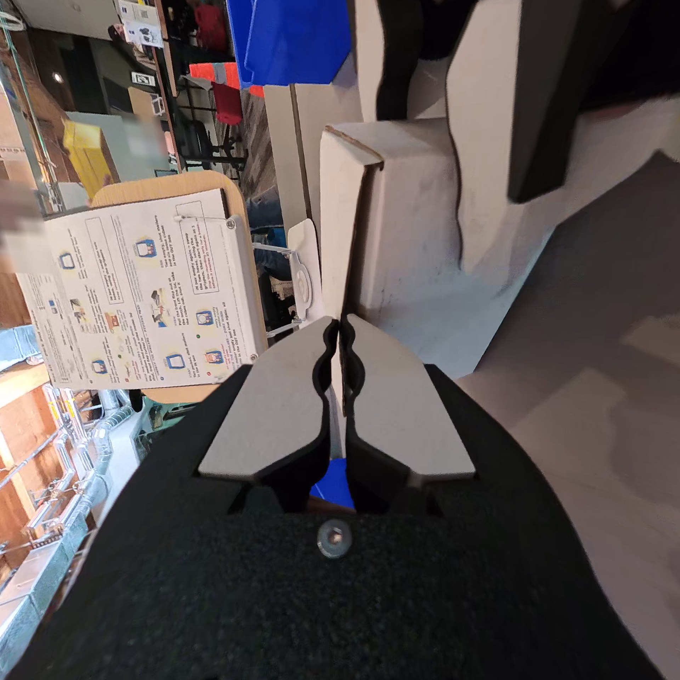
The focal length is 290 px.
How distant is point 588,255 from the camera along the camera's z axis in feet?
0.475

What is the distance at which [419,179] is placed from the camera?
0.094 metres

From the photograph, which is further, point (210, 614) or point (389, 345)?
point (389, 345)

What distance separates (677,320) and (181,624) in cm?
19.0

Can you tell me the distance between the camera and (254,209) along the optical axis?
218.3 cm

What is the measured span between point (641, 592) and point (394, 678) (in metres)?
0.213

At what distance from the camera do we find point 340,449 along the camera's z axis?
0.564m

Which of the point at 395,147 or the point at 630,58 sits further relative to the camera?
the point at 395,147

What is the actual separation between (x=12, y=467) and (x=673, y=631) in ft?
16.078

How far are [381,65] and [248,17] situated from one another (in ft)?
1.046

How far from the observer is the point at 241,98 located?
11.614ft

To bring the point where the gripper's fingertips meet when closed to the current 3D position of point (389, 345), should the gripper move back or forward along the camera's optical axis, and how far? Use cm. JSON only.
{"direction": "back", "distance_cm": 3.9}

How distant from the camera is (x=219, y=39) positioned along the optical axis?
3419 mm

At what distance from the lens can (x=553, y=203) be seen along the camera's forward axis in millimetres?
81

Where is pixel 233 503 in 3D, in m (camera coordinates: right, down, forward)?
(-0.022, 0.033, 0.058)

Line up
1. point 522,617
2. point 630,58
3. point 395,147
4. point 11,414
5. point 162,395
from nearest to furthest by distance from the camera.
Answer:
1. point 522,617
2. point 630,58
3. point 395,147
4. point 162,395
5. point 11,414

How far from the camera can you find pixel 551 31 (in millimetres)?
51

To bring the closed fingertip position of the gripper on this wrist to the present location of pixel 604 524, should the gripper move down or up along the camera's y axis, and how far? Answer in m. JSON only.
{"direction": "down", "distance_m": 0.114}

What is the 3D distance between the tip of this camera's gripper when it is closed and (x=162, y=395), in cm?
46.4

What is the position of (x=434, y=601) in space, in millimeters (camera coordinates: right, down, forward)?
(14, 39, 42)

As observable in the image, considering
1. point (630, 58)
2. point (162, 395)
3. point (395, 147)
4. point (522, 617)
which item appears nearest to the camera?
point (522, 617)

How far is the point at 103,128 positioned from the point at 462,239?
7382 mm

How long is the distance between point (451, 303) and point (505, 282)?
0.107 feet

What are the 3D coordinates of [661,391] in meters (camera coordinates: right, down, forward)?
(0.146, 0.023, 0.130)

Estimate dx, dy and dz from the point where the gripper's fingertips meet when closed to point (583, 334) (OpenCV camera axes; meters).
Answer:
(0.132, 0.007, 0.010)

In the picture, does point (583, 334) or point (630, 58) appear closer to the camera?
point (630, 58)

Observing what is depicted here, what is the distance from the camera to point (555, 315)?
164 mm
